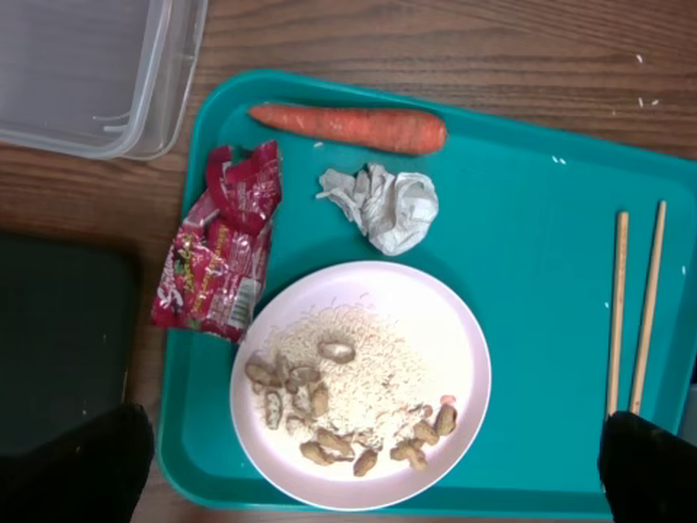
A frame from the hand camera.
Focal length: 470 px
<question>The spot at (455,426) is less than 20 cm from camera, true? True or false?</question>
<answer>False</answer>
<question>distance from the spot at (455,426) to the spot at (456,147)? Report lengths in cm. Digits only.</question>
<answer>21.2</answer>
<question>How far does the camera sit from the spot at (456,147)? Report lengths in cm. Digits only.</question>
<answer>33.8</answer>
<question>Of the spot at (556,433) and the spot at (161,436), which lies nearer to the camera?</question>
<answer>spot at (161,436)</answer>
